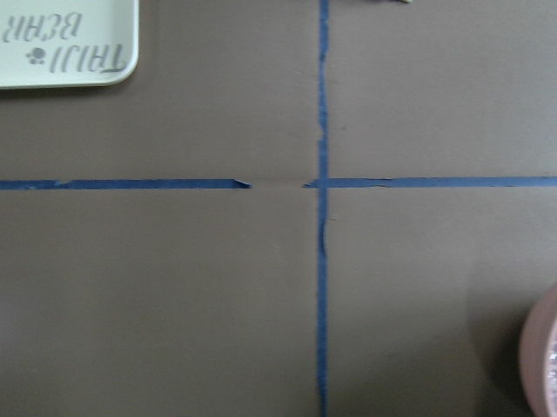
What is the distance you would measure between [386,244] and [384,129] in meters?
0.12

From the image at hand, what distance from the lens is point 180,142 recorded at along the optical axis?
16.40 inches

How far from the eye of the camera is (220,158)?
41.5 cm

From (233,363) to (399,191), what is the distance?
24.0 centimetres

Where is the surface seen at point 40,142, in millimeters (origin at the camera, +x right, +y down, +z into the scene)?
(-247, -68, 416)

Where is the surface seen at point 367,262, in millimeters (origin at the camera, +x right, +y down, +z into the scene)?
(89, 56, 405)

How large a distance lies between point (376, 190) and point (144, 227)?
239mm

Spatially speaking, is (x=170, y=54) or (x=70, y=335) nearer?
(x=70, y=335)

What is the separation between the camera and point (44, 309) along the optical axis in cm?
39.9

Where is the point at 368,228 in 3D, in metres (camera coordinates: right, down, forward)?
(0.090, 0.021, 0.409)

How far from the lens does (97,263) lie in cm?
40.4

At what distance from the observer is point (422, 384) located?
0.39 metres

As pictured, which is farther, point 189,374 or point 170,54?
point 170,54

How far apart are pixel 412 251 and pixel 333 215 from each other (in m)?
0.09

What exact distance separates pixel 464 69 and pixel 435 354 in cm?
29.6

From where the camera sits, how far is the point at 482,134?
1.374 feet

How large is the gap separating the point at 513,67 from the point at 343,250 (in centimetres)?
26.8

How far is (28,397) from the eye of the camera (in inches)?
15.39

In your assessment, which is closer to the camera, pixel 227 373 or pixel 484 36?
pixel 227 373

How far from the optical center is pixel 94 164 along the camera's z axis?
41.4 cm

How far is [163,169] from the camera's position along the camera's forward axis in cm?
41.4
